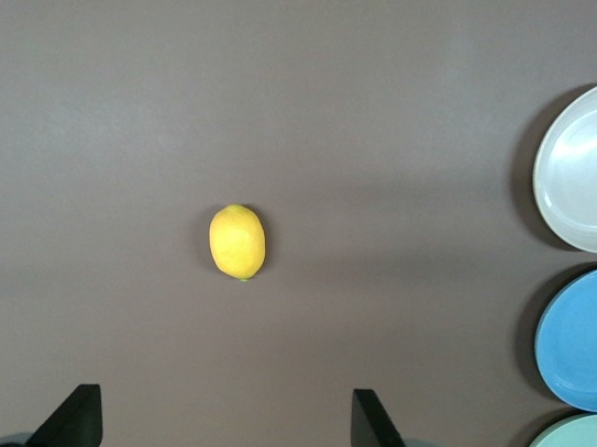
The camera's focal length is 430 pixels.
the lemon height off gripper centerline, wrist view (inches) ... up by 2.0
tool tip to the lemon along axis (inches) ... 11.9
